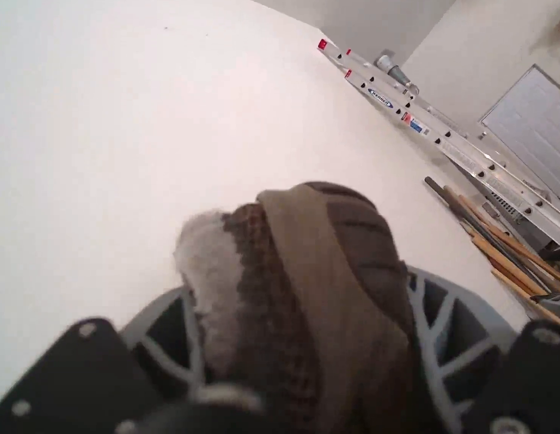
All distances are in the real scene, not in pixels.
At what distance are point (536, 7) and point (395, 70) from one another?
1594 millimetres

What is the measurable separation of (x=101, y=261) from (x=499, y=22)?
4.28 meters

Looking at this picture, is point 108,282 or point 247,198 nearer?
point 108,282

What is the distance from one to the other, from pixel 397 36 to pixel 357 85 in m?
1.79

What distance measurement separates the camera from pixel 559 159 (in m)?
3.24

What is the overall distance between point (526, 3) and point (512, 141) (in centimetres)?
145.6

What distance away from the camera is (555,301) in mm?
415

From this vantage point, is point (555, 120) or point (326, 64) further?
point (555, 120)

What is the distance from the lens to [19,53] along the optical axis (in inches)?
33.30

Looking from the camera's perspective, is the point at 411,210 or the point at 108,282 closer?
the point at 108,282

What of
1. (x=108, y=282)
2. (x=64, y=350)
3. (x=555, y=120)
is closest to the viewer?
(x=64, y=350)

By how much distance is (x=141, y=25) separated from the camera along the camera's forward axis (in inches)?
50.50

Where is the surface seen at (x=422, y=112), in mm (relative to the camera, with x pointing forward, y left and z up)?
(2041, -835, 601)

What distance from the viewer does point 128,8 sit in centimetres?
131.0

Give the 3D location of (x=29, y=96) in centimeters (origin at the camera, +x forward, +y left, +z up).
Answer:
(78.7, 57.2, 25.8)

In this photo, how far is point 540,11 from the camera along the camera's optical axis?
3.04m

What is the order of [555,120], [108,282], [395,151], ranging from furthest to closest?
[555,120] > [395,151] > [108,282]

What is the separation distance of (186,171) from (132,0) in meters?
0.95

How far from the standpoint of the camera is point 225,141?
3.610 ft

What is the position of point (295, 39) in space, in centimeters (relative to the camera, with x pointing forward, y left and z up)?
(228.0, -8.7, 115.1)

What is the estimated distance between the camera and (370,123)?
1.96 m

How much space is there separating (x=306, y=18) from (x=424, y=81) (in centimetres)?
191.4

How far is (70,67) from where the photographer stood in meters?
0.93
